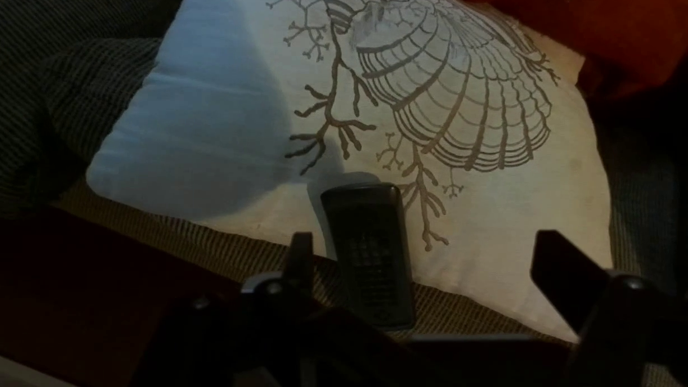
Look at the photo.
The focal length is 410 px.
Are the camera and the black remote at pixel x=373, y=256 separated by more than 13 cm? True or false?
true
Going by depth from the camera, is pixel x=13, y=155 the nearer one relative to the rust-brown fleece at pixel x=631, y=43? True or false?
true
